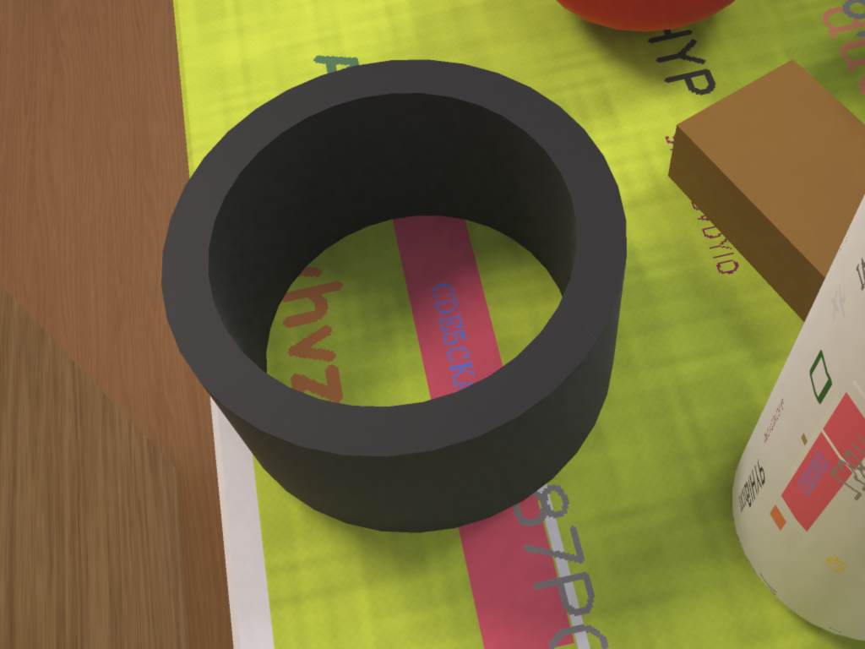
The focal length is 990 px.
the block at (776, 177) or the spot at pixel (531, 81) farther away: The spot at pixel (531, 81)
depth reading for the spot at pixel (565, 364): 18.5 cm
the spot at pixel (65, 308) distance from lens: 122.8 cm
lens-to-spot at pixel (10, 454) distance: 70.8 cm
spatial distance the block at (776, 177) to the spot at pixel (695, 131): 2.3 cm
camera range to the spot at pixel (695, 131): 24.1 cm
